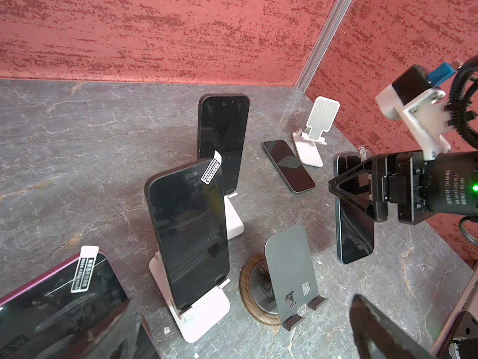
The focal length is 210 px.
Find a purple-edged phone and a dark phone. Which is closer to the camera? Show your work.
Purple-edged phone: at (24, 330), depth ≈ 12.9 cm
Dark phone: at (296, 177), depth ≈ 47.6 cm
Depths: 12.9 < 47.6
Closer to the camera: purple-edged phone
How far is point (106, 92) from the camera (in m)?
0.456
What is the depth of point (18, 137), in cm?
33.2
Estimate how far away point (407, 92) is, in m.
0.221
